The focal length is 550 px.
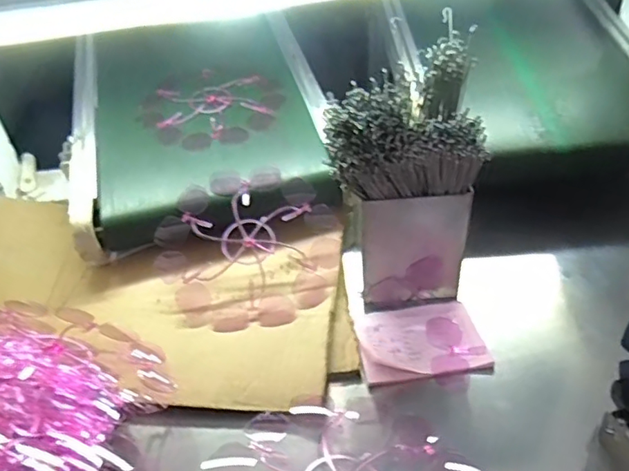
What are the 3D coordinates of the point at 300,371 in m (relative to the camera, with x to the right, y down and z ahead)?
(-0.019, 0.183, 0.740)

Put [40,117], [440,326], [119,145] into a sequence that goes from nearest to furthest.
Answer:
[440,326] < [119,145] < [40,117]

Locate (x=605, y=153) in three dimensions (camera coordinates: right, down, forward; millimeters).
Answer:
(509, -143, 962)

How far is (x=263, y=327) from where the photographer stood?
0.81 metres

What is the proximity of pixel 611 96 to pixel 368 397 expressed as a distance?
732mm

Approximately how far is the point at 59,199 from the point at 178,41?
39.6 centimetres

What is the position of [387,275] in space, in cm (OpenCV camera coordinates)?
(11.1, 6.0, 83.7)

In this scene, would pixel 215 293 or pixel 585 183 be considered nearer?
pixel 215 293

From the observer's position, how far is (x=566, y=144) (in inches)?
37.59

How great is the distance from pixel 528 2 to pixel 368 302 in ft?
2.31

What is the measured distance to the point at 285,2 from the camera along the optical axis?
2005mm

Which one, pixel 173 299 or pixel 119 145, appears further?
pixel 119 145

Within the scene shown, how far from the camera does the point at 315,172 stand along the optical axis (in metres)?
0.94

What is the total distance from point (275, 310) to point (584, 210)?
64.8 cm

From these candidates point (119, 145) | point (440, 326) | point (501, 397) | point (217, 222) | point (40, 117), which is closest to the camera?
point (501, 397)

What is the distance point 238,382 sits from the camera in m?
0.74

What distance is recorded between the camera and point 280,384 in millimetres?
727

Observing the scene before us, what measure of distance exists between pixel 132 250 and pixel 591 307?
74.4 centimetres

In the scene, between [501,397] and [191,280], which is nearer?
[501,397]

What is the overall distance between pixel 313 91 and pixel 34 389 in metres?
0.74

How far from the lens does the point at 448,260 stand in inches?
32.51

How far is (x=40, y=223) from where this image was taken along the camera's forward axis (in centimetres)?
100.2

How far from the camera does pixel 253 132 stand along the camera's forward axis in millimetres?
1027
